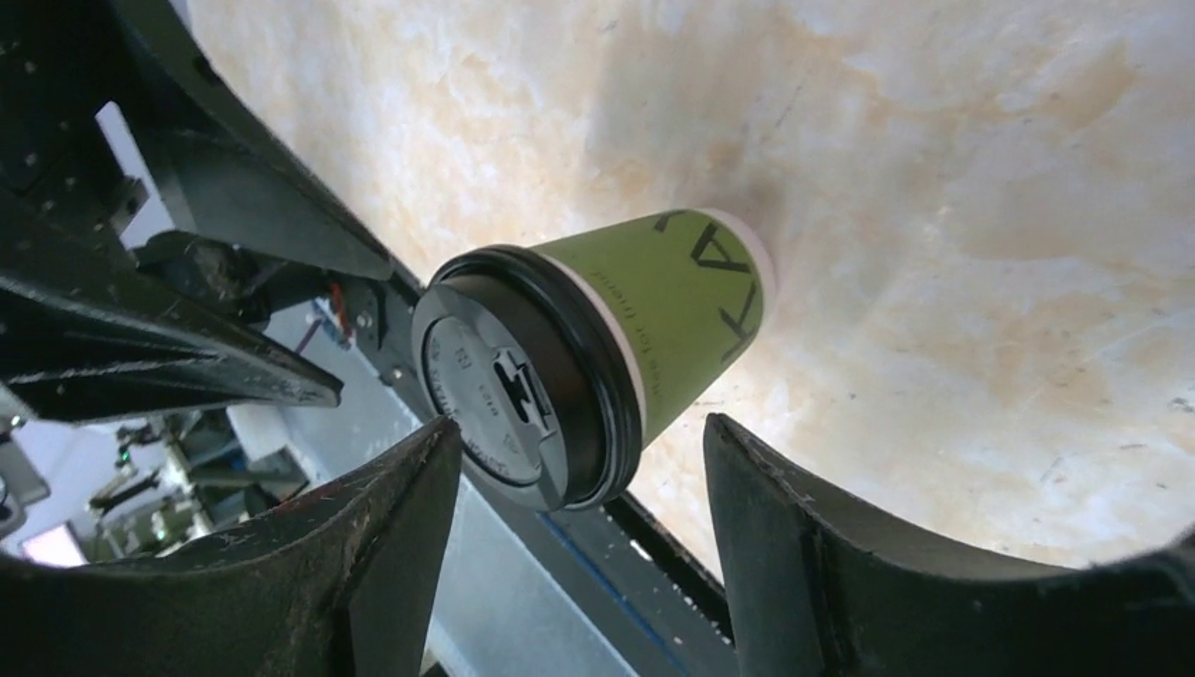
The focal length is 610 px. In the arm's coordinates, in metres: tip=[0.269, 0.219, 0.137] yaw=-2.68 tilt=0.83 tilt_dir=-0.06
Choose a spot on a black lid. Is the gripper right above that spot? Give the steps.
Black lid: at (524, 374)
Going straight down, the gripper lands at: (633, 395)
Offset right in the picture ≈ -0.022 m
Offset up in the picture ≈ 0.004 m
Picture right, in the arm's axes = (cos(yaw), sin(yaw)) = (cos(-2.68), sin(-2.68)) = (-0.895, -0.445)
Picture up, in the arm's axes = (-sin(yaw), cos(yaw)) = (0.445, -0.895)
Move = offset right × picture right + offset up × picture up = -0.022 × (-0.895, -0.445) + 0.004 × (0.445, -0.895) = (0.021, 0.006) m
Goal = tip + move = (0.269, 0.219) + (0.021, 0.006) = (0.290, 0.225) m
Length of the move = √(0.021² + 0.006²) = 0.022 m
Lined up (within 0.02 m)? 0.022 ≥ 0.02, so no
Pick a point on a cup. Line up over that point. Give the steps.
Cup: at (578, 332)
Going straight down, the gripper lands at: (633, 395)
Offset right in the picture ≈ -0.015 m
Offset up in the picture ≈ 0.014 m
Picture right, in the arm's axes = (cos(yaw), sin(yaw)) = (cos(-2.68), sin(-2.68)) = (-0.895, -0.445)
Picture up, in the arm's axes = (-sin(yaw), cos(yaw)) = (0.445, -0.895)
Move = offset right × picture right + offset up × picture up = -0.015 × (-0.895, -0.445) + 0.014 × (0.445, -0.895) = (0.020, -0.006) m
Goal = tip + move = (0.269, 0.219) + (0.020, -0.006) = (0.289, 0.213) m
Length of the move = √(0.020² + (-0.006)²) = 0.021 m
Already lined up (within 0.02 m)? 0.021 ≥ 0.02, so no
